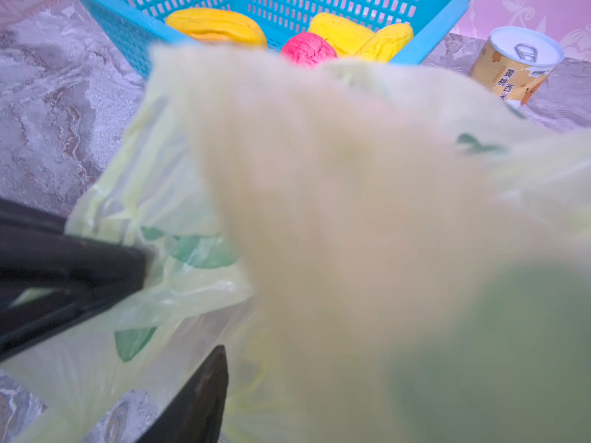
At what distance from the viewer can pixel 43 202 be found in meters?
0.225

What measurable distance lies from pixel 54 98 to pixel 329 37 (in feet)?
1.100

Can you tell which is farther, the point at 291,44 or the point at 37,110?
the point at 37,110

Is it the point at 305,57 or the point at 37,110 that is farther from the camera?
the point at 37,110

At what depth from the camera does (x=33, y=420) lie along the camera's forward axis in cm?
15.0

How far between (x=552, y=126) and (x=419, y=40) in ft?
0.862

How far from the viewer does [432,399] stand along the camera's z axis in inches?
5.03

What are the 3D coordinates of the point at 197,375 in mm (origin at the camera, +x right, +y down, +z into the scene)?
(-30, 44, 76)

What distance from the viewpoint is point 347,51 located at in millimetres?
272

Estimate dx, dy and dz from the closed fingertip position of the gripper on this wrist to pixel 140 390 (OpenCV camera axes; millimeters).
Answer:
(-96, 50, 62)

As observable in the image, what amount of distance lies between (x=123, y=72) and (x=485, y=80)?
44.9 centimetres

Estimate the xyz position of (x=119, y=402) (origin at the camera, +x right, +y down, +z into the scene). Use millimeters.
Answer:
(-108, 104, 156)

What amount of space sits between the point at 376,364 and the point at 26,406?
0.688 feet

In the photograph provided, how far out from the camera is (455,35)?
0.399 meters

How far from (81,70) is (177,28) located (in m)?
0.147

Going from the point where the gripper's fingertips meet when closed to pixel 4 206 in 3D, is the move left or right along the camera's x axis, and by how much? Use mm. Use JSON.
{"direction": "left", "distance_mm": 65}

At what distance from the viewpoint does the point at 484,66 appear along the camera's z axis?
278 mm

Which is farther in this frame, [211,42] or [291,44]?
[211,42]

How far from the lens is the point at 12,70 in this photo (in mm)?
321

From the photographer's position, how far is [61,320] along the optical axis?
66mm

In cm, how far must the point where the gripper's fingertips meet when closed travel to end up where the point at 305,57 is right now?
24.3

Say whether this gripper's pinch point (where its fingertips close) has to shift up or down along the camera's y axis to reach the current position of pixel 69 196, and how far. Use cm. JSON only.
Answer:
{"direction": "up", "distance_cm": 7.0}

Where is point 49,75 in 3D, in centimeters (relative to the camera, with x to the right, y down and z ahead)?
(-31.6, -17.6, 31.8)

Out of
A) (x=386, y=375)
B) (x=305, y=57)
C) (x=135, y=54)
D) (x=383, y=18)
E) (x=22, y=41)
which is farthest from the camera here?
(x=22, y=41)

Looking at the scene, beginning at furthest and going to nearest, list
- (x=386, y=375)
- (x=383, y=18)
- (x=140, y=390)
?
(x=383, y=18), (x=140, y=390), (x=386, y=375)

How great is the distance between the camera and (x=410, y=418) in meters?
0.063

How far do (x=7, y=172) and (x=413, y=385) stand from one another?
1.240ft
